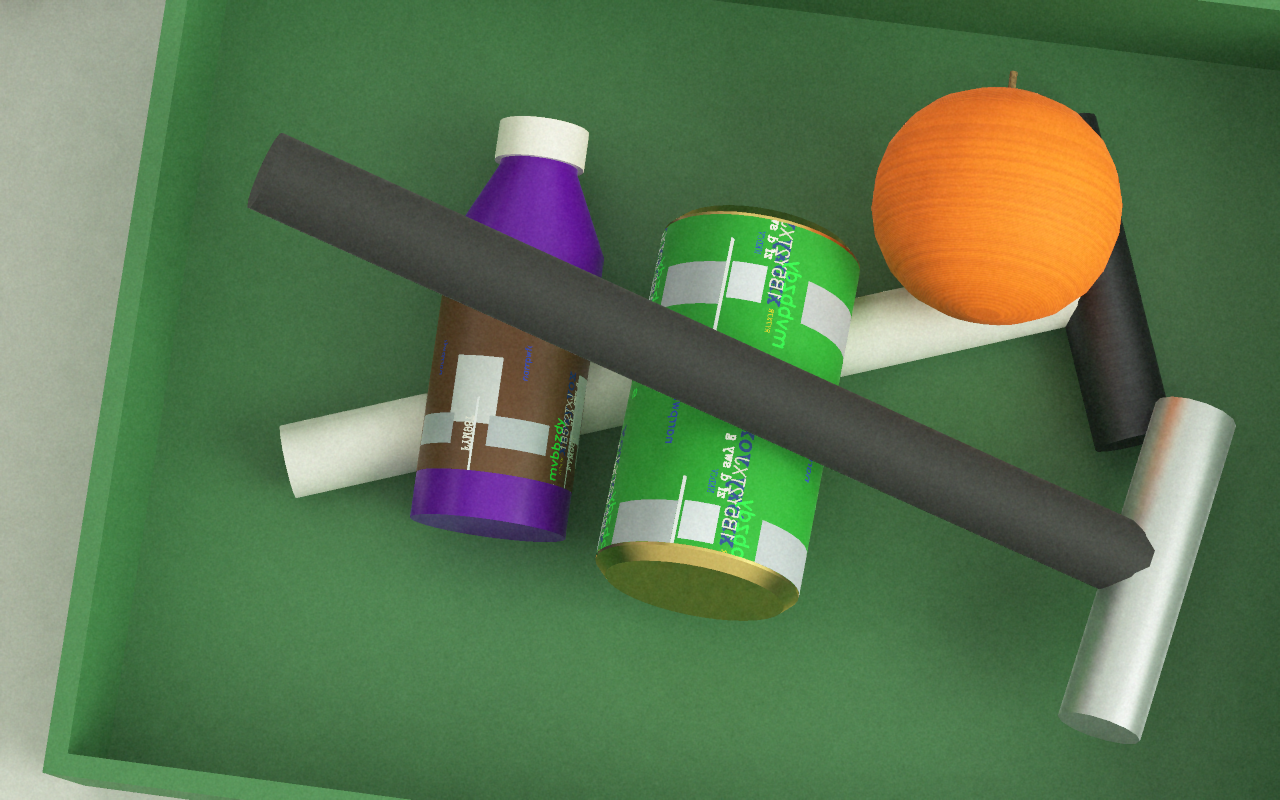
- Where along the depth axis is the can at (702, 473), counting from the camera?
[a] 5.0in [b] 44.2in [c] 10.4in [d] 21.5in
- [b] 44.2in
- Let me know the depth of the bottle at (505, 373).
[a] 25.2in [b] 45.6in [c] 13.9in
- [b] 45.6in
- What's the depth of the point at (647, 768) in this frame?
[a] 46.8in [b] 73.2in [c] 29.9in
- [a] 46.8in
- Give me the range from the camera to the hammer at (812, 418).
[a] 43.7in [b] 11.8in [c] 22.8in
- [a] 43.7in
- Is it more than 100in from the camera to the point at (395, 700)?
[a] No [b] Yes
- [a] No
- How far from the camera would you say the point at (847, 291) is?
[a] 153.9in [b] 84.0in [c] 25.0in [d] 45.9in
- [d] 45.9in
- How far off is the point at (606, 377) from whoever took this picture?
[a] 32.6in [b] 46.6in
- [b] 46.6in
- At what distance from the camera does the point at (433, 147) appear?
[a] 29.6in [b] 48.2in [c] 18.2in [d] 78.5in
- [b] 48.2in
